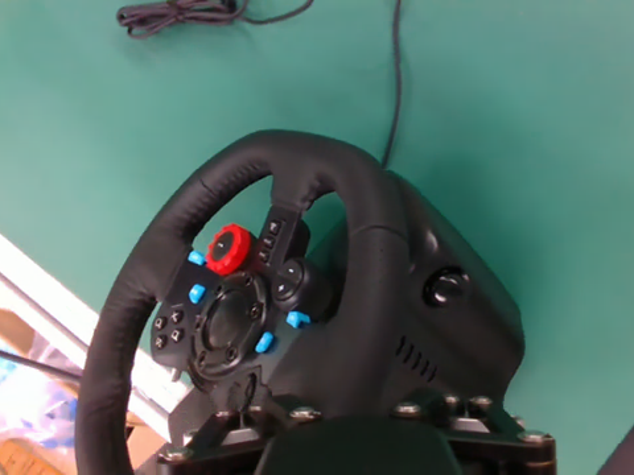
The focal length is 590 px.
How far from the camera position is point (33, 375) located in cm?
126.2

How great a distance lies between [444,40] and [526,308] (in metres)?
0.237

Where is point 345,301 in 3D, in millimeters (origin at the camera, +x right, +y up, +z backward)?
(14, -31, -286)

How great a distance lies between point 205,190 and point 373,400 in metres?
0.231

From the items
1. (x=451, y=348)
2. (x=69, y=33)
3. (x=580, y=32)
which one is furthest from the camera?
(x=69, y=33)

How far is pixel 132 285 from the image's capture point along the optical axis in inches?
18.07

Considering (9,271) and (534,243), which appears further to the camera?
(9,271)

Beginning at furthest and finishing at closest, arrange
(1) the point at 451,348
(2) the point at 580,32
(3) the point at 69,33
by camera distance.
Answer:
(3) the point at 69,33 → (2) the point at 580,32 → (1) the point at 451,348

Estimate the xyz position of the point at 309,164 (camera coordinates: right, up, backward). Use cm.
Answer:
(-0.4, 4.4, -36.1)

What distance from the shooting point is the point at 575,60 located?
1.555 feet

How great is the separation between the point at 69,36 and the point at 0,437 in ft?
3.532

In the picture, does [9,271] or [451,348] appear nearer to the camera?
[451,348]

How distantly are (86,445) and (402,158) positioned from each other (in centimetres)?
32.1

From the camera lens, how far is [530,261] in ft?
1.623

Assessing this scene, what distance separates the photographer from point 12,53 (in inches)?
22.71

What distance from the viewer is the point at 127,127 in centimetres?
56.0

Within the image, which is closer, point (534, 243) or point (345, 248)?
point (345, 248)

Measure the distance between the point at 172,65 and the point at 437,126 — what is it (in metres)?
0.242

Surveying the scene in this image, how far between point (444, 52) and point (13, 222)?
43.0cm

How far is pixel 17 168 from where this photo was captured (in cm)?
58.7

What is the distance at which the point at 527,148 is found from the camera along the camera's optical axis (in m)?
0.487

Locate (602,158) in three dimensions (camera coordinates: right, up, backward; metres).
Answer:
(0.234, 0.065, -0.476)

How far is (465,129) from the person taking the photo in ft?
1.628
